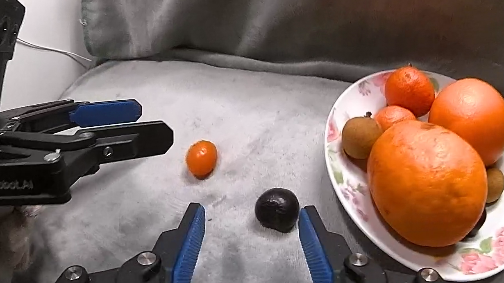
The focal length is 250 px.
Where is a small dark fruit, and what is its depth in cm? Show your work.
Position in the image: (278, 207)
Edge pixels: (270, 228), (283, 188)
Size in pixels = sqrt((283 - 270)^2 + (228 - 188)^2) = 42 px
True size: about 2.5 cm
Distance from the camera = focal length * true size / size in pixels = 250 * 2.5 / 42 = 14.9 cm
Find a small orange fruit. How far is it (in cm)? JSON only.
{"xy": [407, 87], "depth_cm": 14.6}
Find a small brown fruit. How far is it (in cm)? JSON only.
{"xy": [360, 133], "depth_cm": 13.7}
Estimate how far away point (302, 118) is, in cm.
20.9
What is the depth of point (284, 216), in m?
0.14
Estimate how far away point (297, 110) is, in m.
0.22
